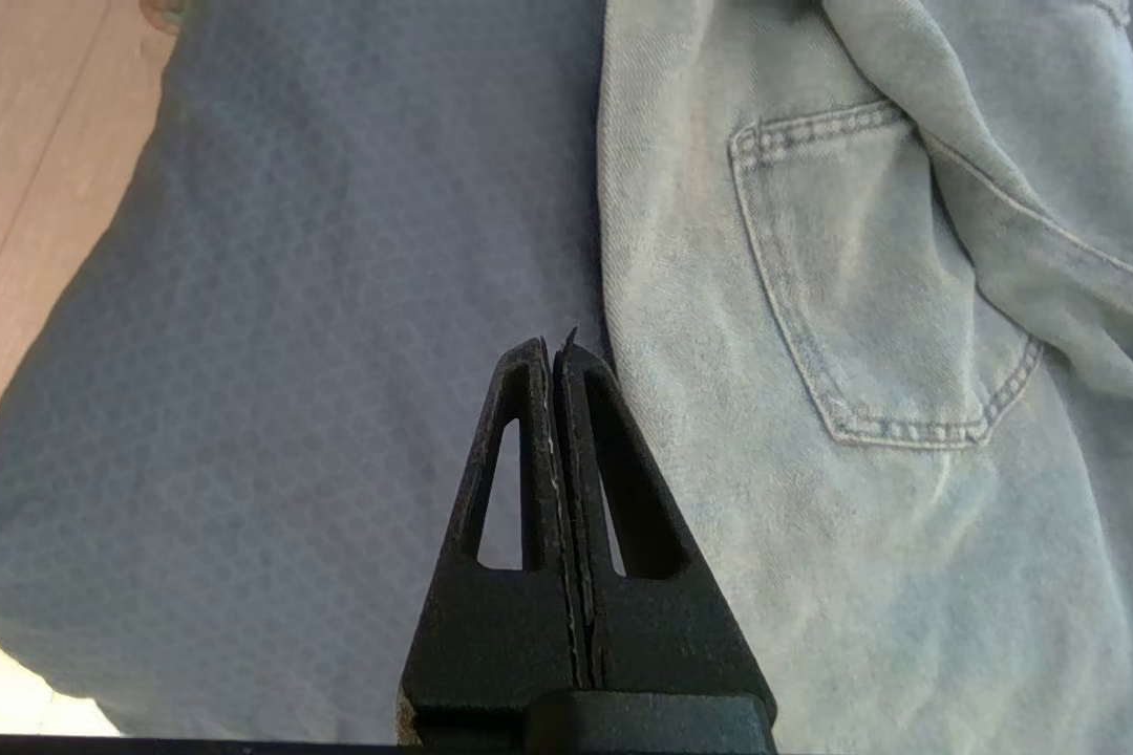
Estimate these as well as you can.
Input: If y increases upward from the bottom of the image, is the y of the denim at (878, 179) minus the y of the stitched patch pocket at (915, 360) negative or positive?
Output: Positive
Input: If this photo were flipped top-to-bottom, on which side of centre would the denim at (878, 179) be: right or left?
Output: Right
